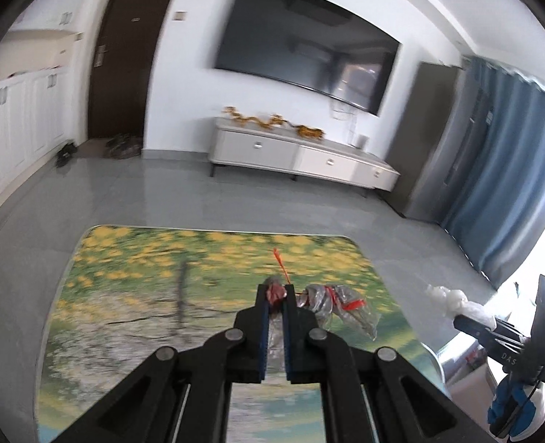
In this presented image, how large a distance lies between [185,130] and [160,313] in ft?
5.684

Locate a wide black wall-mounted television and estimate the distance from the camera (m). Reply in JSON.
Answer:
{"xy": [301, 56], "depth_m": 1.422}

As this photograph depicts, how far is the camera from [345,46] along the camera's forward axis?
4.599ft

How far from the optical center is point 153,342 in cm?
21.8

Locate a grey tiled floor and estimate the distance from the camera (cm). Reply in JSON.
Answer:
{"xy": [141, 197], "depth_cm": 121.8}

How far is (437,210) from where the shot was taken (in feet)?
6.796

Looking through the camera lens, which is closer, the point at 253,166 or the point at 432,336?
the point at 432,336

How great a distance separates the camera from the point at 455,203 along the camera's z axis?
2047mm

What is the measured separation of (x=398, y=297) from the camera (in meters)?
1.061

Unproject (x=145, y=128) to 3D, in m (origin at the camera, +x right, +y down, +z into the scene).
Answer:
(-1.059, -0.790, 1.537)

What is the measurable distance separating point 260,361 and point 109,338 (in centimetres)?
25.8

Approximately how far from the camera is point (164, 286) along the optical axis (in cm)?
29.3

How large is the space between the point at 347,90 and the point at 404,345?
200.3 centimetres

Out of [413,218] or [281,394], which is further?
[413,218]

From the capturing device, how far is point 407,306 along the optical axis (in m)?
1.016

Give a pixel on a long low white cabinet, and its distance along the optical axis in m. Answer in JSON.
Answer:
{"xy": [297, 159], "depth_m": 1.724}

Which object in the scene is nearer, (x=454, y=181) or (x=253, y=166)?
(x=253, y=166)

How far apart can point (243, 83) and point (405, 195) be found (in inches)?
72.05

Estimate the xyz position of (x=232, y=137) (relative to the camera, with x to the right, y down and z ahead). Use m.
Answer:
(-0.283, -0.590, 1.491)

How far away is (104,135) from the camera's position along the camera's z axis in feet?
6.103
